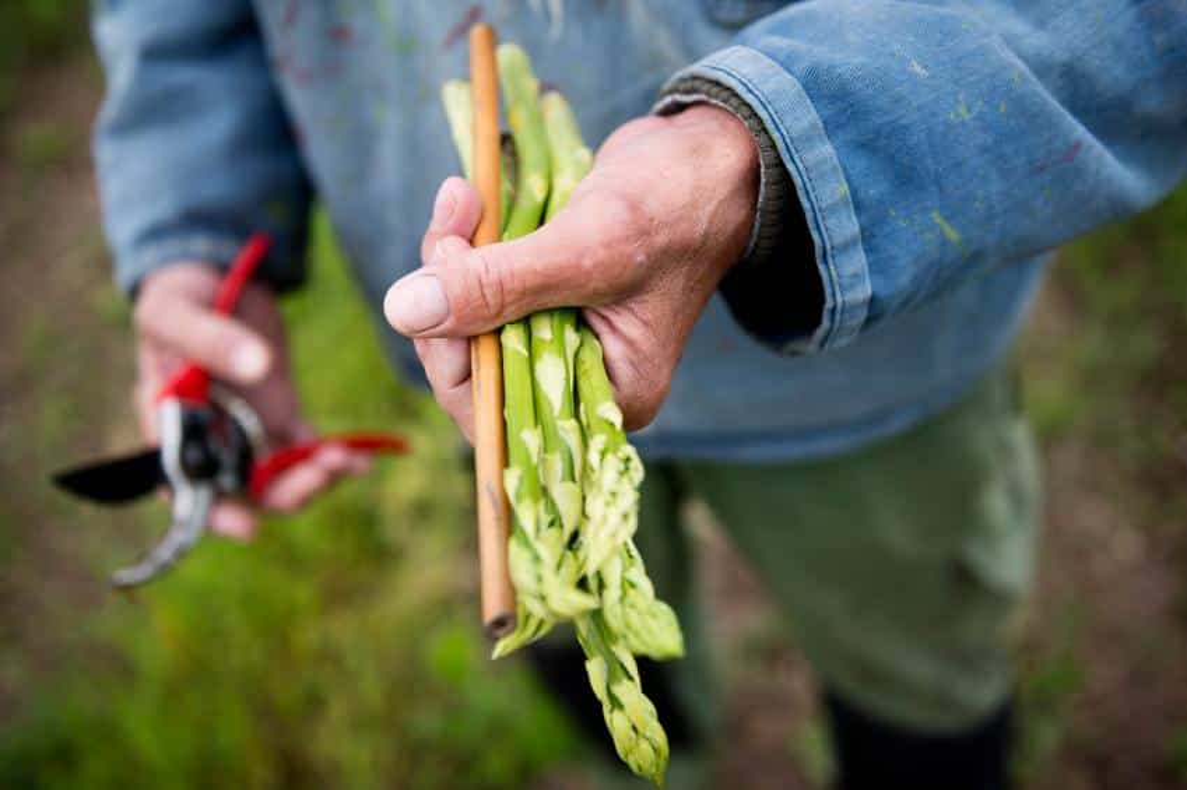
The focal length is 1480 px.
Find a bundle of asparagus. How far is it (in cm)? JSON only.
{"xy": [571, 442], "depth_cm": 52.6}
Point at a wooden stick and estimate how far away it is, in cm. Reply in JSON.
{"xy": [487, 353], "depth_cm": 53.4}
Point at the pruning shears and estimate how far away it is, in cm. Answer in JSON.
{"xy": [202, 449], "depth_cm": 77.1}
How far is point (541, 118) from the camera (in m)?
0.602
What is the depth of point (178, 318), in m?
0.767
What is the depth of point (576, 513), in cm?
52.1
